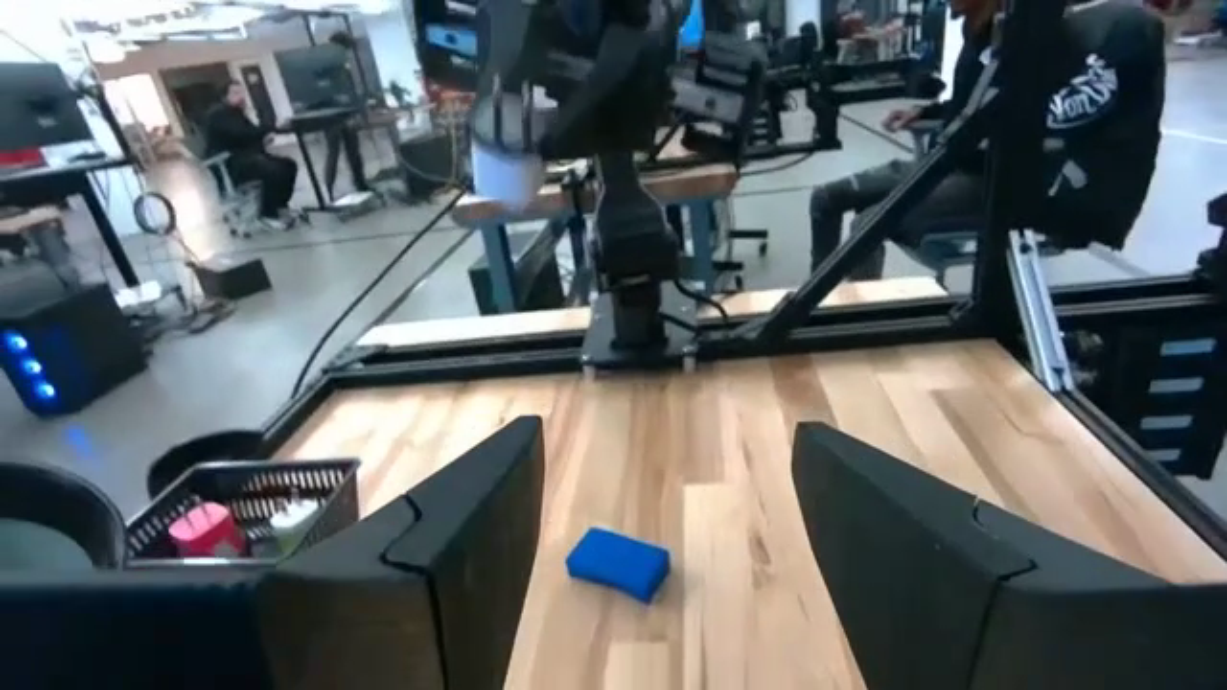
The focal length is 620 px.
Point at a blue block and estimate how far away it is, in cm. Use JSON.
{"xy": [616, 562], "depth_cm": 40.4}
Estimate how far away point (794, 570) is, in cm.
39.7
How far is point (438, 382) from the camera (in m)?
0.71
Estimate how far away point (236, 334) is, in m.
3.48
